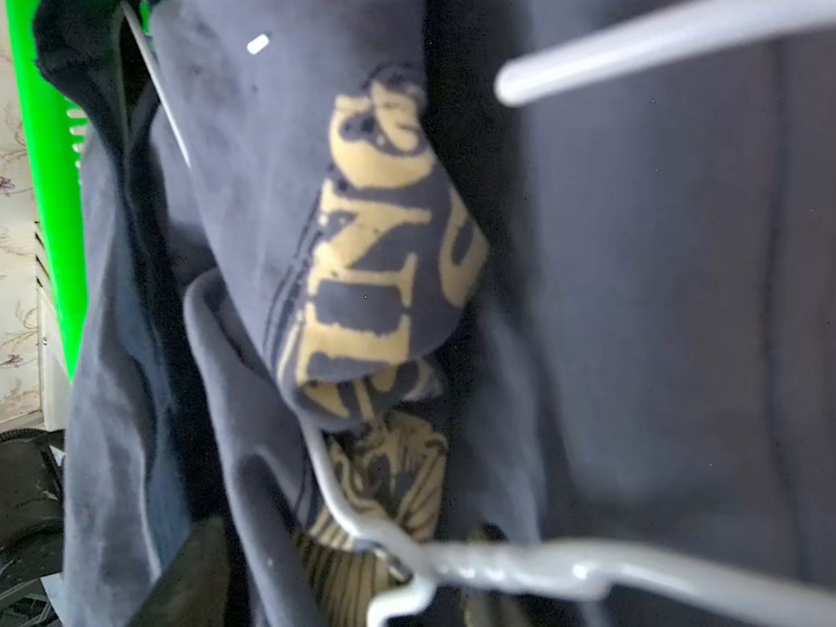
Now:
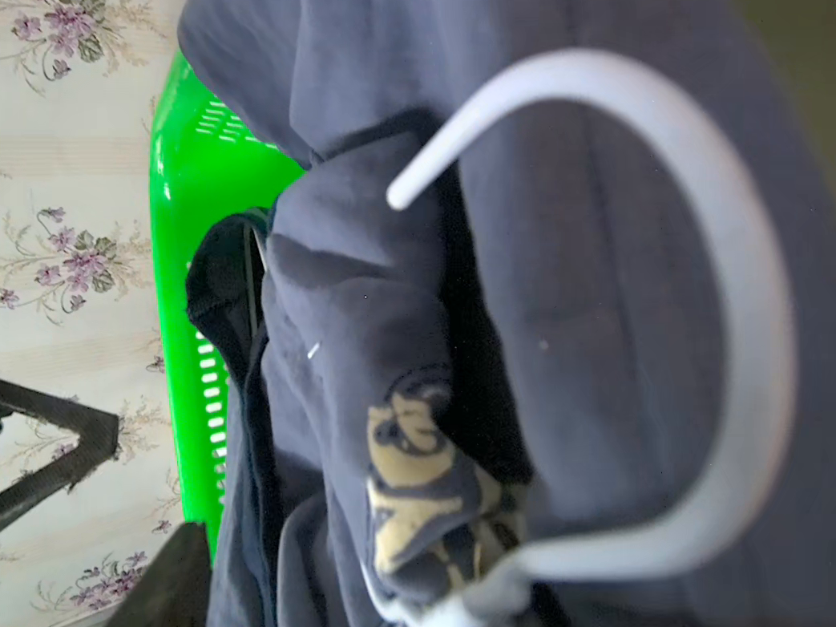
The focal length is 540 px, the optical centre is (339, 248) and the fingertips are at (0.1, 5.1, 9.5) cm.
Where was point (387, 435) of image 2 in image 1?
[358, 129]
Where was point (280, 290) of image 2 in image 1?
out of view
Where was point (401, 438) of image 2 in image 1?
[376, 133]
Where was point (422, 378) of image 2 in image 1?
[402, 73]
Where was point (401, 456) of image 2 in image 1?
[373, 154]
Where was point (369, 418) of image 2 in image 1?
[337, 109]
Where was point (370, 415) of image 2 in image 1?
[339, 106]
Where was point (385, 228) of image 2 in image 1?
out of view
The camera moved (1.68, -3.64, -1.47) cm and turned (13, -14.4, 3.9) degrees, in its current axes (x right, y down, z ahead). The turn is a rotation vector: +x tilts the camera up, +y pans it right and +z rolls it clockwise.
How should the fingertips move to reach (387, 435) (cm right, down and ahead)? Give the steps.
Same point in image 1: (358, 129)
Lens distortion: small, but non-square pixels can throw off triangulation
Estimated depth ~ 10.1 cm
Right of the camera ~ 0.9 cm
Down from the camera ~ 3.3 cm
From the fingertips = (right, down, depth) - fingertips = (0.9, 3.3, 10.1) - (0.1, 5.1, 9.5) = (0.8, -1.8, 0.6) cm
If I closed now, would that point be between the fingertips? maybe
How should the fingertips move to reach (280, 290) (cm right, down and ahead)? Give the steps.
Same point in image 1: out of view, so can't triangulate
Estimated depth ~ 13.8 cm
Right of the camera = (x - centre x) * depth / focal length = (280 - 339) * 13.8 / 540 = -1.5 cm
Down from the camera = (y - centre y) * depth / focal length = (290 - 248) * 13.8 / 540 = 1.1 cm
From the fingertips = (right, down, depth) - fingertips = (-1.5, 1.1, 13.8) - (0.1, 5.1, 9.5) = (-1.6, -4.0, 4.3) cm
If I closed now, would that point be between the fingertips? no
